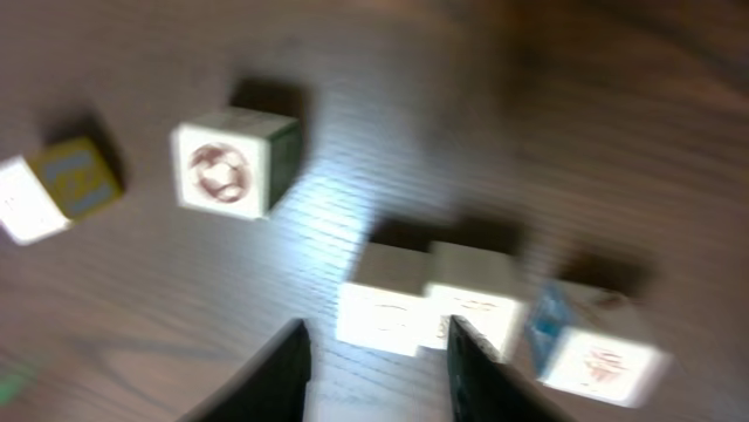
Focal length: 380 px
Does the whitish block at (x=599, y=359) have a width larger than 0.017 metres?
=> yes
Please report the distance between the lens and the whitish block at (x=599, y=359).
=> about 12.8 centimetres
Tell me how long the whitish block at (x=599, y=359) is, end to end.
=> about 6.3 centimetres
